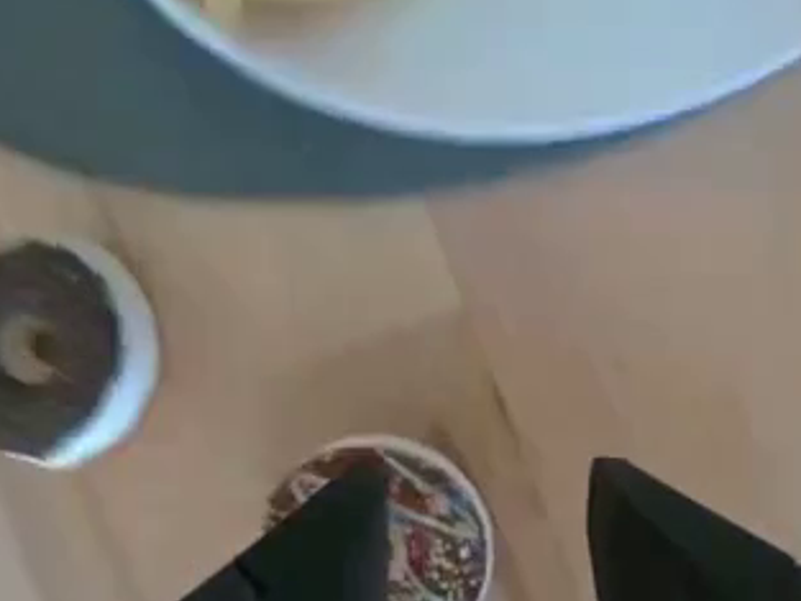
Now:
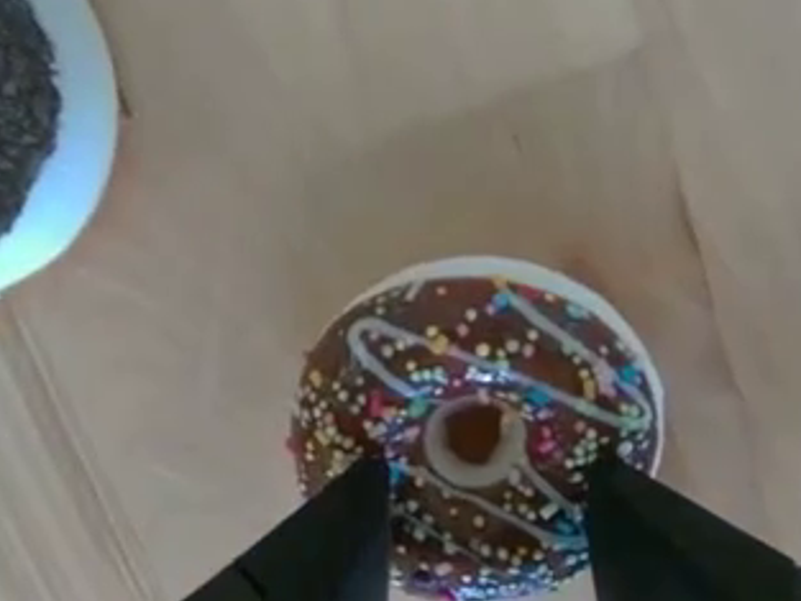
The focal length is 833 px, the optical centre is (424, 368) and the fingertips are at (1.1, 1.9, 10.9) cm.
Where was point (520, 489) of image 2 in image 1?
[401, 583]
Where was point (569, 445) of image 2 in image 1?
[427, 551]
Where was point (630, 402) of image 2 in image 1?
[462, 520]
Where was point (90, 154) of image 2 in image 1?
[138, 377]
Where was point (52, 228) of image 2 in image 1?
[114, 421]
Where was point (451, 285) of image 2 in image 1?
[350, 451]
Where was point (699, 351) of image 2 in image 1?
[521, 492]
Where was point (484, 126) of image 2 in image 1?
[369, 356]
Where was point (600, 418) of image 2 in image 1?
[441, 530]
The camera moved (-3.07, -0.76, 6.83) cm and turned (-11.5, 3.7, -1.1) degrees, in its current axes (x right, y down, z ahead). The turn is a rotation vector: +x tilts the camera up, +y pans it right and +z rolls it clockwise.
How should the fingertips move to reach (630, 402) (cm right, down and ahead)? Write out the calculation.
In image 1: (462, 520)
Lens distortion: small
Corrected for the turn = (462, 520) rotated by (11.5, -3.7, 1.1) degrees = (407, 351)
Parallax in x = 407 - 630 = -223 px
Pixels from centre = 407 - 424 = -17 px
Depth = (focal length * move right - pixels from centre * move ahead) / parallax = (833 * (-3.07) - (-17) * 6.83) / (-223) = (-2557.31 - (-116.11)) / (-223) = -2441.2 / (-223) = 10.9 cm
Right of the camera = (x - centre x) * depth / focal length = (630 - 424) * 10.9 / 833 = 2.7 cm
Down from the camera = (y - centre y) * depth / focal length = (402 - 368) * 10.9 / 833 = 0.4 cm
Offset = (right, down, depth) - fingertips = (2.7, 0.4, 10.9) - (1.1, 1.9, 10.9) = (1.6, -1.5, 0.0) cm
Would closing now pinch that exact spot? maybe
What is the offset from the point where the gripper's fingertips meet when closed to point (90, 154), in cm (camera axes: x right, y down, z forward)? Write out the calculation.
In image 1: (138, 377)
Lens distortion: small
Corrected for the turn = (138, 377) rotated by (11.5, -3.7, 1.1) degrees = (72, 200)
Parallax in y = 200 - 154 = 46 px
Pixels from centre = 200 - 368 = -168 px
Depth = (focal length * move down - pixels from centre * move ahead) / parallax = (833 * (-0.76) - (-168) * 6.83) / 46 = (-633.08 - (-1147.44)) / 46 = 514.36 / 46 = 11.2 cm
Right of the camera = (x - centre x) * depth / focal length = (90 - 424) * 11.2 / 833 = -4.5 cm
Down from the camera = (y - centre y) * depth / focal length = (154 - 368) * 11.2 / 833 = -2.9 cm
Offset = (right, down, depth) - fingertips = (-4.5, -2.9, 11.2) - (1.1, 1.9, 10.9) = (-5.6, -4.8, 0.3) cm
Would closing now pinch that exact spot? no
